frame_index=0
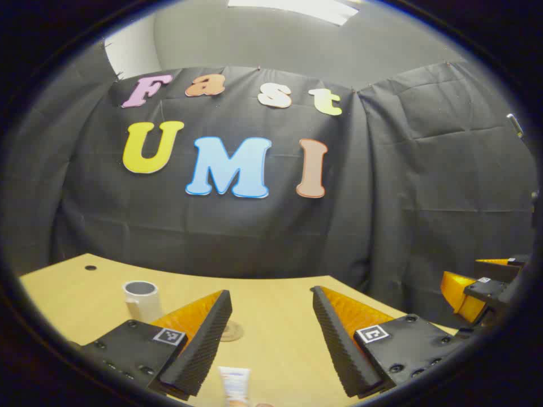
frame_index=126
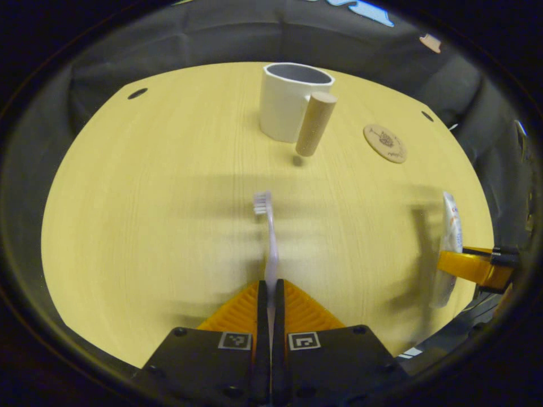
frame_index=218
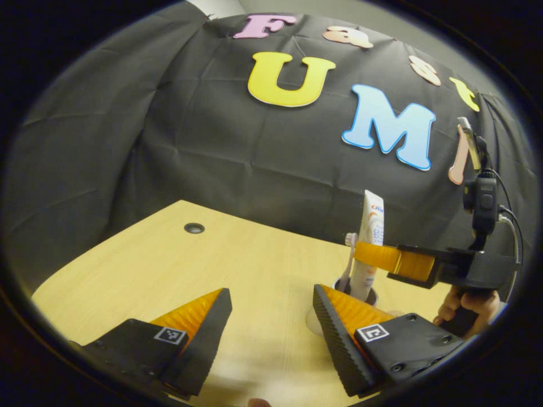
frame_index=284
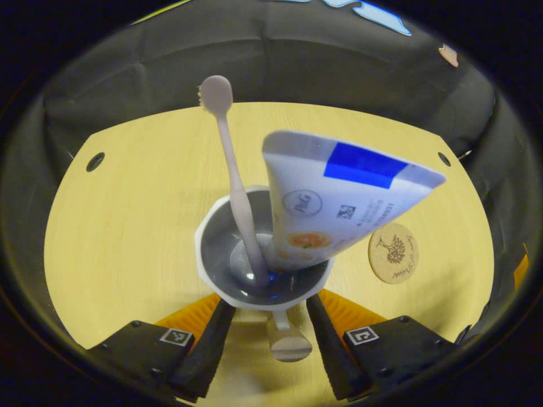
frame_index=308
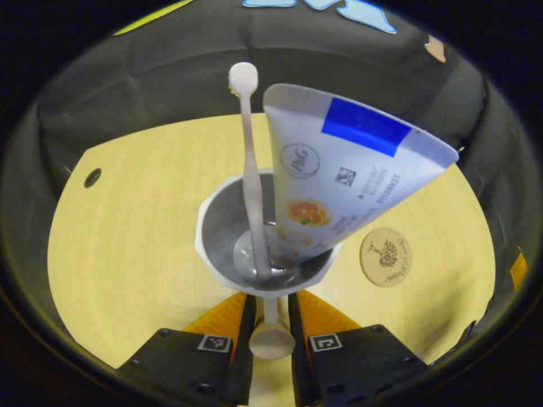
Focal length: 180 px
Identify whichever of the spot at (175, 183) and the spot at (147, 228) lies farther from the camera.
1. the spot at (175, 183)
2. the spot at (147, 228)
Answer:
1
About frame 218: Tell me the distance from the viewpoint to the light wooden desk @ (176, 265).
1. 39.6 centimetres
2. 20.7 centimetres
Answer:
1
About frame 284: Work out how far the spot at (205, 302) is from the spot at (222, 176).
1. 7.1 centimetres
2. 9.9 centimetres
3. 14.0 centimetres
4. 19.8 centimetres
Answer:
4
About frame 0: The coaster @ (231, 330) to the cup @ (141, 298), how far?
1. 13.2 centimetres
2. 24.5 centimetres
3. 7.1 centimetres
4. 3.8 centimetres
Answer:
2
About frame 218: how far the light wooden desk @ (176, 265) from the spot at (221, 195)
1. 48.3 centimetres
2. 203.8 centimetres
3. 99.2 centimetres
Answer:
1
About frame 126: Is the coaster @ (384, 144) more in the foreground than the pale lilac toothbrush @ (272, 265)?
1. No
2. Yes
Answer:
1
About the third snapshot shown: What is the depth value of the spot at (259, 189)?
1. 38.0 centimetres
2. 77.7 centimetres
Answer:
2
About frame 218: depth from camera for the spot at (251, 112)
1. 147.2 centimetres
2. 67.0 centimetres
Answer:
2
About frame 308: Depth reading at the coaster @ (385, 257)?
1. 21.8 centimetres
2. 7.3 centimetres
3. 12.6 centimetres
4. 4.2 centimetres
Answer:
1
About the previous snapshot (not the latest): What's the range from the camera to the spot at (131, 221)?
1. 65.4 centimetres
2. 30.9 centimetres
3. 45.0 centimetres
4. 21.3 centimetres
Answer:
4
